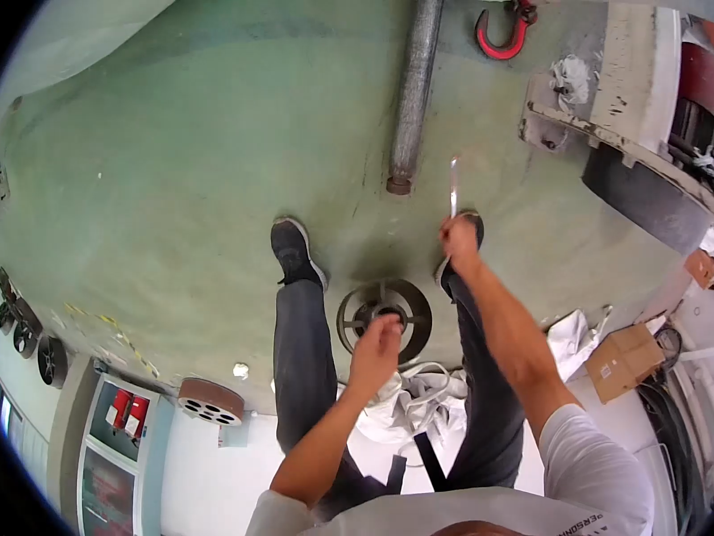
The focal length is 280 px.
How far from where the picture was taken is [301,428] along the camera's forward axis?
1.440ft

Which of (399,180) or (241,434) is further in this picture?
(241,434)

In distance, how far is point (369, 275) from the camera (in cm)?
88.3

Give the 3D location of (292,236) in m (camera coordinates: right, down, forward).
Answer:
(-0.174, -0.084, 0.725)

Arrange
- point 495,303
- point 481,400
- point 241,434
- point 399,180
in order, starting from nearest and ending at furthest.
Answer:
point 495,303, point 481,400, point 399,180, point 241,434

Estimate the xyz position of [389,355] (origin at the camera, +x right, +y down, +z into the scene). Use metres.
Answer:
(0.047, 0.132, 0.400)

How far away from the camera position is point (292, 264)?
28.58 inches

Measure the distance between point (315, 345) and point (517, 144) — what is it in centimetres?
73.5

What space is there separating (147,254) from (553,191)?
153.4 cm

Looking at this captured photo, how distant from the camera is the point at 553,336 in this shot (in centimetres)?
124.6

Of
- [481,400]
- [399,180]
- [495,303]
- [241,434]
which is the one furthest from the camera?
[241,434]

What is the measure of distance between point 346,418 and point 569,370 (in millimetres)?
2149

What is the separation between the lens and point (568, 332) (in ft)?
4.059

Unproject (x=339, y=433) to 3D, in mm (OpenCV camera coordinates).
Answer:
(-31, 242, 350)

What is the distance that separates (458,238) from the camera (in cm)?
50.3

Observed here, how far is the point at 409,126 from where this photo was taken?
515mm

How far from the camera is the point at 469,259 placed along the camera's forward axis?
1.593ft

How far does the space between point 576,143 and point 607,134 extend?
378 millimetres

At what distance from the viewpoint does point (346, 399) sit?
366 millimetres

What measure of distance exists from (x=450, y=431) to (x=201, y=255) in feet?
4.544

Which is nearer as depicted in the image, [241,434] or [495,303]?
[495,303]

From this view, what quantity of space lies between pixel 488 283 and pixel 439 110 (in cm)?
43.3
